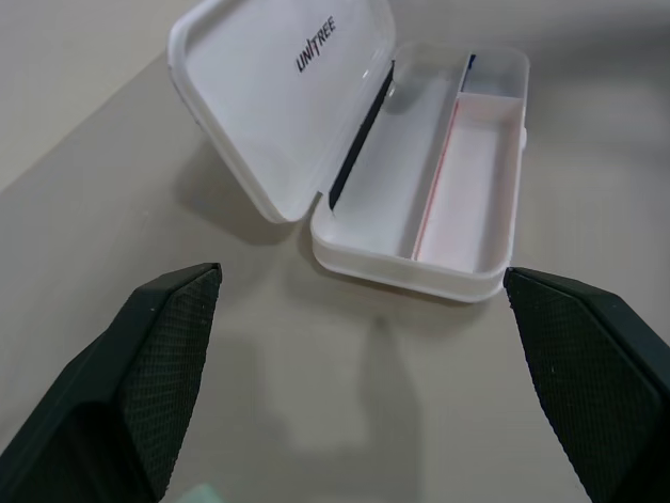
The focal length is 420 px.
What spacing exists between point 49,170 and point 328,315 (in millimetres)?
235

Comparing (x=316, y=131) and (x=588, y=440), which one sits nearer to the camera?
(x=588, y=440)

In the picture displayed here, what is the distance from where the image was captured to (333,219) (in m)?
0.20

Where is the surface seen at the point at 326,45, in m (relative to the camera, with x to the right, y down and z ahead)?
(-0.004, -0.102, 0.207)

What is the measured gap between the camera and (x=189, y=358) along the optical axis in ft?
0.27

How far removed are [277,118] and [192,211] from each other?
90 mm

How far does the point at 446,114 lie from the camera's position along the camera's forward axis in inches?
10.06

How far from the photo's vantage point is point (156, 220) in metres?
0.24

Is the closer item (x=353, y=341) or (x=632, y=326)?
(x=632, y=326)

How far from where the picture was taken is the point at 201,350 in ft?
0.29

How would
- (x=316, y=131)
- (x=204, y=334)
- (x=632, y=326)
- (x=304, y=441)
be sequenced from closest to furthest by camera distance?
(x=632, y=326) < (x=204, y=334) < (x=304, y=441) < (x=316, y=131)

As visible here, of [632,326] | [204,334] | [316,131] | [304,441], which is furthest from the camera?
[316,131]

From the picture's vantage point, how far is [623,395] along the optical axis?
64 millimetres

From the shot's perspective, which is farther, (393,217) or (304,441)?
(393,217)

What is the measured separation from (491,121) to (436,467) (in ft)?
0.65

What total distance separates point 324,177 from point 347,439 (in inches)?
4.38

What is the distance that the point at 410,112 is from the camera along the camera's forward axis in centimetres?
25.9

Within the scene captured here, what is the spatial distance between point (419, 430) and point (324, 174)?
0.12 meters

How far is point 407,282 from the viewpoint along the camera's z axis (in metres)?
0.17

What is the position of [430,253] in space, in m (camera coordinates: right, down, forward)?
(0.044, 0.001, 0.195)

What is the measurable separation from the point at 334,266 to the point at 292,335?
0.111 ft

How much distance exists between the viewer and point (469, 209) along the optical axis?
0.21 m

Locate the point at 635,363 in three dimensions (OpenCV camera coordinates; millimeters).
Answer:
(44, 16, 60)
